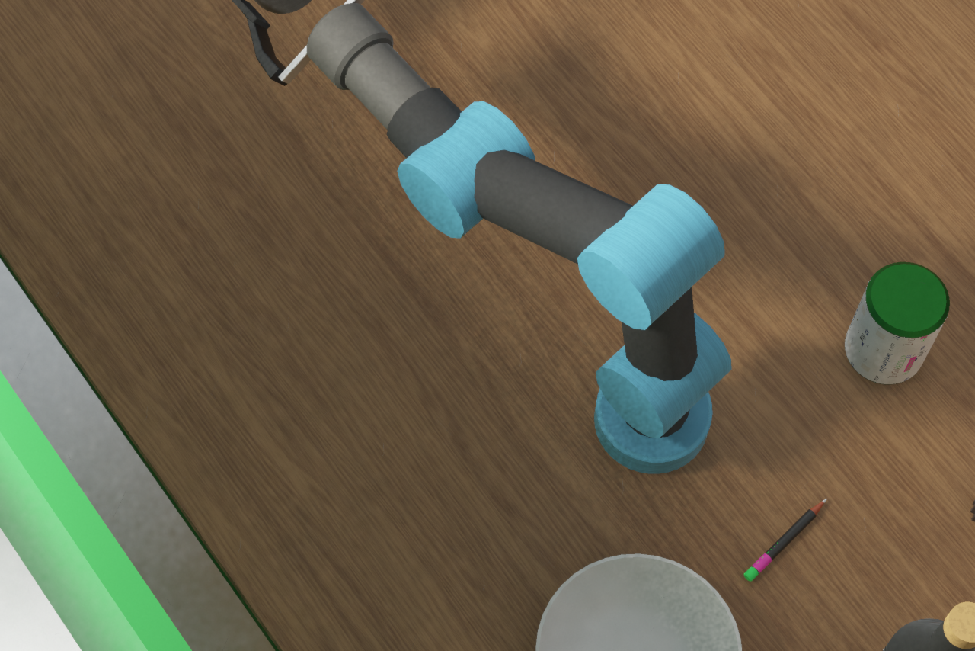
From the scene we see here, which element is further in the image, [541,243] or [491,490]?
[491,490]

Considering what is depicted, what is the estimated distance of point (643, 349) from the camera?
5.461 feet

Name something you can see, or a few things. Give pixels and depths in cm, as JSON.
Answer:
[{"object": "can", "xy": [896, 322], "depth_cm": 177.0}]

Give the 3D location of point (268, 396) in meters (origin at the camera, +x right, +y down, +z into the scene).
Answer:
(-0.199, 0.064, 1.846)

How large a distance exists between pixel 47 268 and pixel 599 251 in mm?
595

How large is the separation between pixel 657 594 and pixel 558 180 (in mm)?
379

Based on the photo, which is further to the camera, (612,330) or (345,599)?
(612,330)

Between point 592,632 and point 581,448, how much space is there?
173 millimetres

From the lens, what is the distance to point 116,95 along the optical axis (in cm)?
197.8

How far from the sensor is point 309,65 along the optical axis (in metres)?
1.997

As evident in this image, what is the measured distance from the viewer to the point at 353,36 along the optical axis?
172.1 cm

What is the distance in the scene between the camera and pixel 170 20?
2.016m

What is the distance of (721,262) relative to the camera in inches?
75.38

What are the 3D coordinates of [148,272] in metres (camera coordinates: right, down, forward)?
(-0.317, -0.049, 1.896)

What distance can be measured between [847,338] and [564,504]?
30.6 centimetres

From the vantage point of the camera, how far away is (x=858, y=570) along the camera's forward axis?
1.788 metres

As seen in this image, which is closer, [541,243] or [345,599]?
[541,243]

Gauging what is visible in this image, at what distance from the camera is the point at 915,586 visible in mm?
1783
